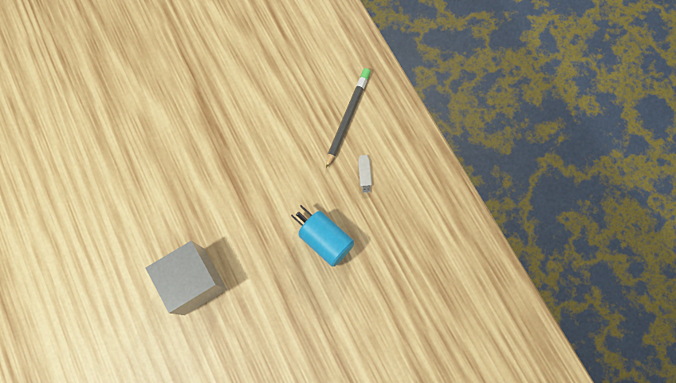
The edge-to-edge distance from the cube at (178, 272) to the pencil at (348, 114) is 146 mm.
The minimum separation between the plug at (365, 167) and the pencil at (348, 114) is 22 mm.
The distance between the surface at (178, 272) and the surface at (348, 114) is 230 mm.
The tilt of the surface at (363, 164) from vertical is 89°.
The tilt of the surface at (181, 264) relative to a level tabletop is 0°.
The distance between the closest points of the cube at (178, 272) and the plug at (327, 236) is 86 mm.
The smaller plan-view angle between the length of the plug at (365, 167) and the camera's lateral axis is 86°.
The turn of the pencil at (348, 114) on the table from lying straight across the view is 68°.
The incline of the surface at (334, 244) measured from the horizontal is 1°.
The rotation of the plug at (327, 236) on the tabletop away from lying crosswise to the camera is 42°.
